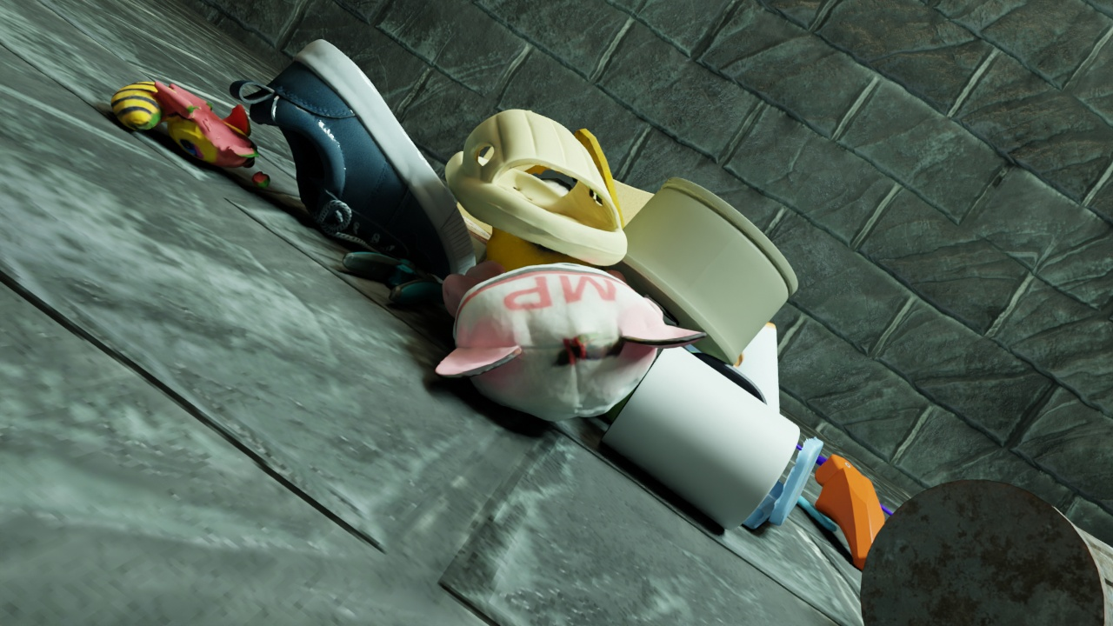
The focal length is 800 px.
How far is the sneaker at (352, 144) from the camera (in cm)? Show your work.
Edges: (302, 48), (464, 273)
Actual span across the view ≈ 20.8 cm
Apparent span = sqrt((464 - 302)^2 + (273 - 48)^2) = 277 px
Distance from the camera = focal length * actual span / apparent span = 800 * 20.8 / 277 = 60.1 cm
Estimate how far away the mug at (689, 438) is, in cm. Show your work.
Edges: (635, 390), (772, 487)
Actual span across the view ≈ 10.9 cm
Apparent span = sqrt((772 - 635)^2 + (487 - 390)^2) = 168 px
Distance from the camera = focal length * actual span / apparent span = 800 * 10.9 / 168 = 51.9 cm
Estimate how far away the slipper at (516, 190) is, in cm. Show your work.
Edges: (445, 168), (623, 226)
Actual span across the view ≈ 13.5 cm
Apparent span = sqrt((623 - 445)^2 + (226 - 168)^2) = 187 px
Distance from the camera = focal length * actual span / apparent span = 800 * 13.5 / 187 = 57.8 cm
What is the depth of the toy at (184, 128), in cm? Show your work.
Edges: (111, 99), (255, 144)
Actual span across the view ≈ 10.2 cm
Apparent span = sqrt((255 - 111)^2 + (144 - 99)^2) = 151 px
Distance from the camera = focal length * actual span / apparent span = 800 * 10.2 / 151 = 54.0 cm
